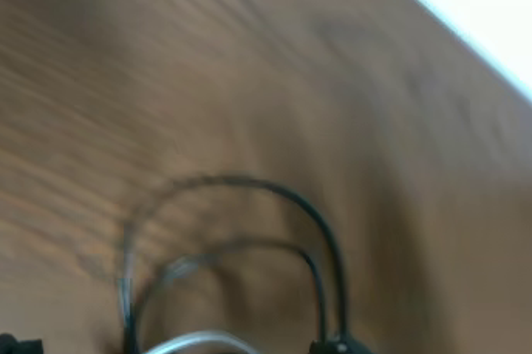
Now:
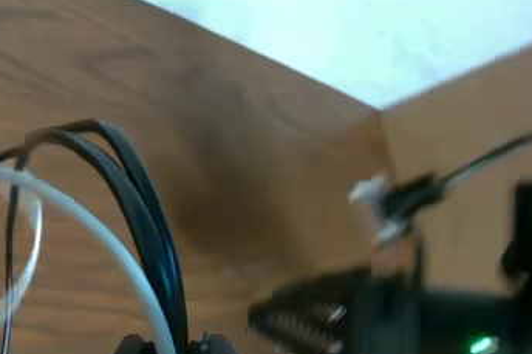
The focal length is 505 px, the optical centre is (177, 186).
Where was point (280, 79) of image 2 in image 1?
[513, 106]
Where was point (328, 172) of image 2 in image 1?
out of view
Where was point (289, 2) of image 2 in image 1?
out of view
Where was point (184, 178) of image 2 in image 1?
[385, 185]
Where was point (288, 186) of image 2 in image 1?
[489, 229]
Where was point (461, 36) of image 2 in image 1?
out of view
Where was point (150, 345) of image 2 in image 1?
on the gripper
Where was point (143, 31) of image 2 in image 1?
[385, 12]
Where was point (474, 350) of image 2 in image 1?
out of view
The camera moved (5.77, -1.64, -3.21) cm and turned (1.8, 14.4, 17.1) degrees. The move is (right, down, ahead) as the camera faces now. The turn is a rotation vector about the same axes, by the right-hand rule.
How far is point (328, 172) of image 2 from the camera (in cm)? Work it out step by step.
Same point in image 1: out of view, so can't triangulate
Estimated depth: about 75.6 cm
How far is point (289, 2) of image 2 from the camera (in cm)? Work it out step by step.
Same point in image 1: out of view, so can't triangulate
Estimated depth: about 61.2 cm
